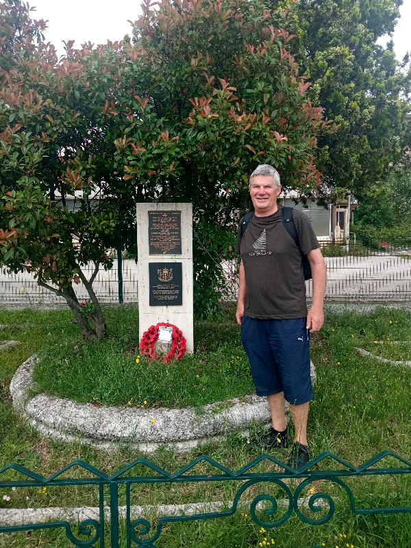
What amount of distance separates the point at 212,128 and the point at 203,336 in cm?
282

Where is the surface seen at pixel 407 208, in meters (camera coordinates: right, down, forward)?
(11.94, -3.87, 27.14)

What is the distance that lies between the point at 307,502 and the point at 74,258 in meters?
3.23

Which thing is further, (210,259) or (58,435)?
(210,259)

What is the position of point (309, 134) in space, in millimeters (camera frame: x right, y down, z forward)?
(1160, -1548, 5090)

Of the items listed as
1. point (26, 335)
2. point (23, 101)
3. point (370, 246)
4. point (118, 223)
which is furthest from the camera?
point (370, 246)

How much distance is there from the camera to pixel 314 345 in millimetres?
6473

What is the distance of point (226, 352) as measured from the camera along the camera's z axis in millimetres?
4918

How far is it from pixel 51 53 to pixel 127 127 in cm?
110

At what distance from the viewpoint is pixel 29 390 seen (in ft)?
13.7

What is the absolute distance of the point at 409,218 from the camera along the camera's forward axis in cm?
2664

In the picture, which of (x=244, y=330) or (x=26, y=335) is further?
(x=26, y=335)

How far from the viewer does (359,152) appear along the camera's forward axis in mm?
9539

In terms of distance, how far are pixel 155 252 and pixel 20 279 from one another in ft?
25.4

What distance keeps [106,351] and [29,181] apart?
188 centimetres

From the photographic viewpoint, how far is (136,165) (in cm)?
425

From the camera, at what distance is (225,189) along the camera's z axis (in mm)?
5074

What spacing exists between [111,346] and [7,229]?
1.60 m

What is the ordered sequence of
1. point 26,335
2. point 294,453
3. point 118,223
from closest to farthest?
point 294,453, point 118,223, point 26,335

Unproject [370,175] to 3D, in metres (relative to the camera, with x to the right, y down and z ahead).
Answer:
(3.64, -2.16, 10.09)

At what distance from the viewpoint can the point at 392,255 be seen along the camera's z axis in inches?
431

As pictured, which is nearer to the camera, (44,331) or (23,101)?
(23,101)

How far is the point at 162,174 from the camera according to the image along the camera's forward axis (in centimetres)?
420
